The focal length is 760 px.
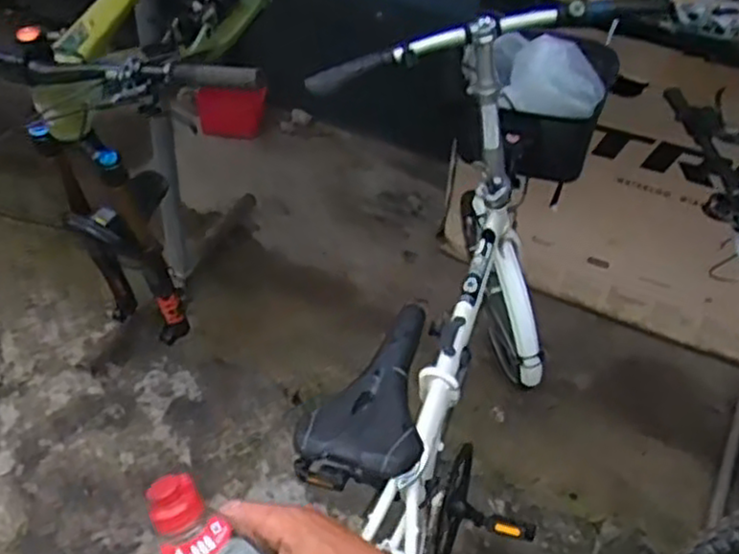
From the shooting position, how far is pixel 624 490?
1694mm

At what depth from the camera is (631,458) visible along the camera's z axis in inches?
69.42

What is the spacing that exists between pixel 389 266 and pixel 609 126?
28.54 inches

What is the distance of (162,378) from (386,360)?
3.248ft

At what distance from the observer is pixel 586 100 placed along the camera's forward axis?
142.9 cm

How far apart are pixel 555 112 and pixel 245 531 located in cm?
118.1

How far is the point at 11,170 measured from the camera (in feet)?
6.76

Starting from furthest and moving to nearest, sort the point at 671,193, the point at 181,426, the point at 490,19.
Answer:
the point at 671,193 → the point at 181,426 → the point at 490,19

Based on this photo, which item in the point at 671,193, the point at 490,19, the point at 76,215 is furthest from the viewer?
the point at 671,193

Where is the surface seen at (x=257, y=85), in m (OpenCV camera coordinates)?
(-0.377, -0.645, 2.588)

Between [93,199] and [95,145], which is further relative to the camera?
[93,199]

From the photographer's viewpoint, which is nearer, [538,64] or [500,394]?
[538,64]

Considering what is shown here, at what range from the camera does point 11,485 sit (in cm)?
155.4

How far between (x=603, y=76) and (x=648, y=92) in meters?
0.38

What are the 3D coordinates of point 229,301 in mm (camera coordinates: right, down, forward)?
(-339, 60, 1869)

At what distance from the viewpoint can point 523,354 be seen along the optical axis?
5.171ft

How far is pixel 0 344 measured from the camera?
5.898ft

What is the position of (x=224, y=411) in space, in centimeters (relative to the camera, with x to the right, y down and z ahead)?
(-32.7, 30.5, 174.1)

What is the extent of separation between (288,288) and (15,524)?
775 millimetres

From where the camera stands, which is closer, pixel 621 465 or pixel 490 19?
pixel 490 19

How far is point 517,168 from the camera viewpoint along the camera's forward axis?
1.47m

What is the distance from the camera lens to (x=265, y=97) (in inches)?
103.42

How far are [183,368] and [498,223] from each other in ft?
2.72
